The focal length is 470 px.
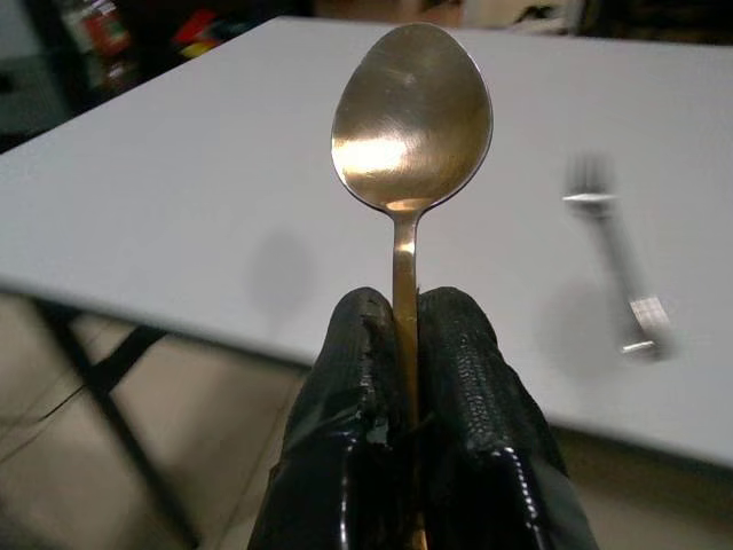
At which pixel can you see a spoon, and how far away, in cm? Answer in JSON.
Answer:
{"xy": [410, 127], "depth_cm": 12.1}

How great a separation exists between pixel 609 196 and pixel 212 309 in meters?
0.272

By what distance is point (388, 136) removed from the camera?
0.401ft

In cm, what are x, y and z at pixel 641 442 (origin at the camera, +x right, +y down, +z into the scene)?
(12.2, 7.6, 20.4)

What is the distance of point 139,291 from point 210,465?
69.9 centimetres

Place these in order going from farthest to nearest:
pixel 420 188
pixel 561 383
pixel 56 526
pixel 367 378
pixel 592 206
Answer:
pixel 56 526, pixel 592 206, pixel 561 383, pixel 420 188, pixel 367 378

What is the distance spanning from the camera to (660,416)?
0.208 meters

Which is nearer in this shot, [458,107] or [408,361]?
[408,361]

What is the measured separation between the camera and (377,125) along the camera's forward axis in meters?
0.123

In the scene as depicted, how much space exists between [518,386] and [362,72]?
0.096 metres

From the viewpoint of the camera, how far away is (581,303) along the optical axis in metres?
0.257

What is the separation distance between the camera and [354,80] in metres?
0.128

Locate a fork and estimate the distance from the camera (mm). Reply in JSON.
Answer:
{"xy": [620, 262], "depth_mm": 274}

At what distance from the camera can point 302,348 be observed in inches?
9.65

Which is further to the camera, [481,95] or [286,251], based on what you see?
[286,251]

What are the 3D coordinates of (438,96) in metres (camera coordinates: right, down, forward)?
(0.019, -0.046, 0.122)

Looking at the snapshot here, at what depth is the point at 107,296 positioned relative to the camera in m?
0.274

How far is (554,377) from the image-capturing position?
0.226m

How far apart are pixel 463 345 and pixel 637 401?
18.5 cm
